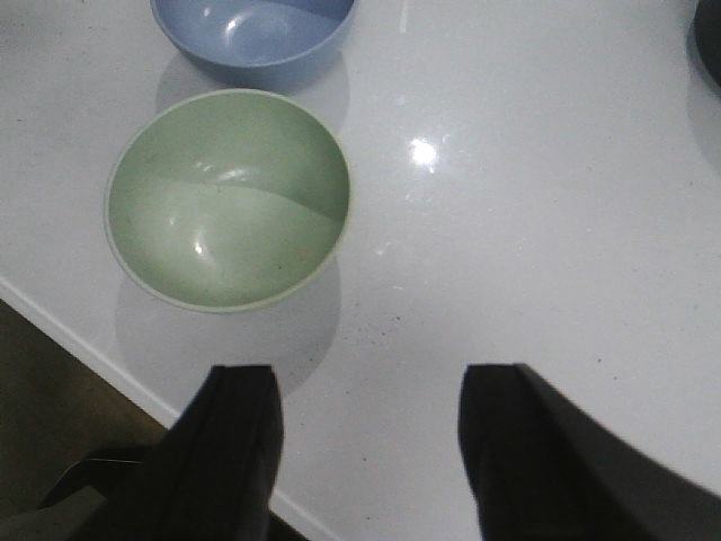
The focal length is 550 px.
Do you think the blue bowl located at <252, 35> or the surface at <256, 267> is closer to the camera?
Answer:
The surface at <256, 267> is nearer.
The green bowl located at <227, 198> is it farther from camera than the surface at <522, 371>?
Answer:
Yes.
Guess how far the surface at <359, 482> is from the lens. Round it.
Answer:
It's about 0.30m away.
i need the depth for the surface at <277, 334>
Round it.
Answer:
The depth is 0.33m.
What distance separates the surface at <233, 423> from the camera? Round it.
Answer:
Its depth is about 0.09m.
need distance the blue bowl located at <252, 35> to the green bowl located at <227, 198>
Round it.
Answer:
0.14m or so.
